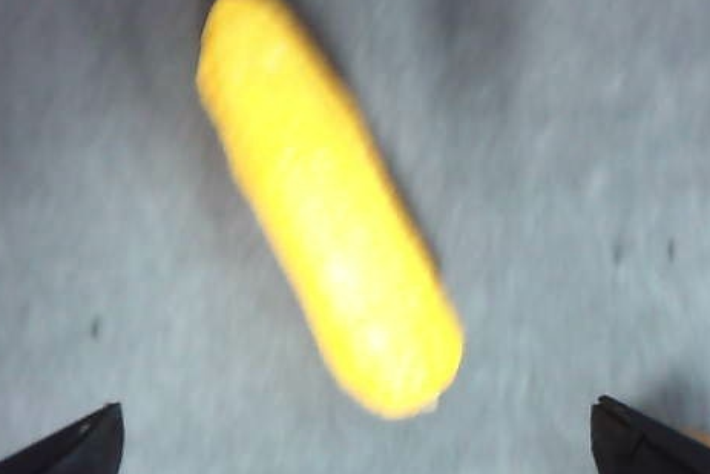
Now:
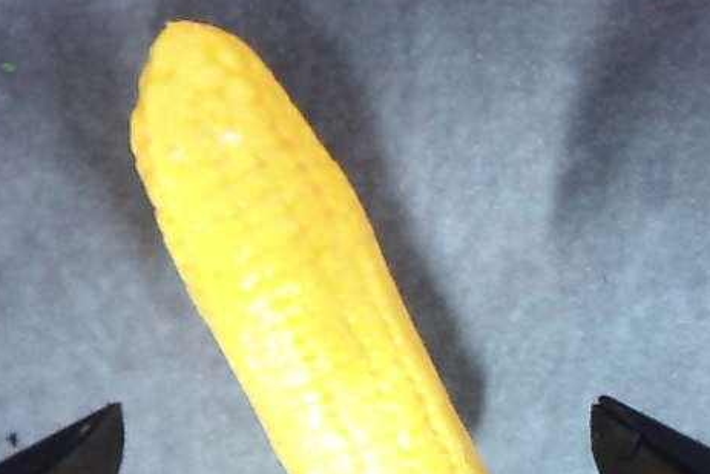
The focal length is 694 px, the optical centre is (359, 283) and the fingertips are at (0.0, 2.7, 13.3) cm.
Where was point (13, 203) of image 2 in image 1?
[101, 132]
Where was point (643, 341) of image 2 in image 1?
[545, 231]
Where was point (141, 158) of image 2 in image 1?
[209, 83]
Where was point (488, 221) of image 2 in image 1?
[430, 140]
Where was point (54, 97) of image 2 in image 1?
[130, 56]
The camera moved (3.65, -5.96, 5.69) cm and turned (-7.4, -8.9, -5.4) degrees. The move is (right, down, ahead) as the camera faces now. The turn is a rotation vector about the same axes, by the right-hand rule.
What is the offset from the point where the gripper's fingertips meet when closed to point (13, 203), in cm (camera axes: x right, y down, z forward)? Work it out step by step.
In image 1: (101, 132)
Lens distortion: small
With the camera's turn undone = (101, 132) rotated by (7.4, 8.9, 5.4) degrees = (230, 25)
Parallax in x = 230 - 13 = 217 px
Pixels from centre = 230 - 359 = -129 px
Depth = (focal length · move right - pixels from centre · move ahead) / parallax = (694 · 3.65 - (-129) · 5.69) / 217 = (2533.1 - (-734.01)) / 217 = 3267.11 / 217 = 15.1 cm
Right of the camera = (x - centre x) · depth / focal length = (13 - 359) · 15.1 / 694 = -7.5 cm
Down from the camera = (y - centre y) · depth / focal length = (203 - 283) · 15.1 / 694 = -1.7 cm
From the fingertips = (right, down, depth) - fingertips = (-7.5, -1.7, 15.1) - (0.0, 2.7, 13.3) = (-7.5, -4.4, 1.8) cm
Between the fingers? no
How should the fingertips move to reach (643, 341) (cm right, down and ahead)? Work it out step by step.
In image 1: (545, 231)
Lens distortion: small
With the camera's turn undone = (545, 231) rotated by (7.4, 8.9, 5.4) degrees = (680, 158)
Parallax in y = 158 - 341 = -183 px
Pixels from centre = 158 - 283 = -125 px
Depth = (focal length · move down - pixels from centre · move ahead) / parallax = (694 · (-5.96) - (-125) · 5.69) / (-183) = (-4136.24 - (-711.25)) / (-183) = -3424.99 / (-183) = 18.7 cm
Right of the camera = (x - centre x) · depth / focal length = (643 - 359) · 18.7 / 694 = 7.7 cm
Down from the camera = (y - centre y) · depth / focal length = (341 - 283) · 18.7 / 694 = 1.6 cm
From the fingertips = (right, down, depth) - fingertips = (7.7, 1.6, 18.7) - (0.0, 2.7, 13.3) = (7.7, -1.1, 5.4) cm
Between the fingers? no
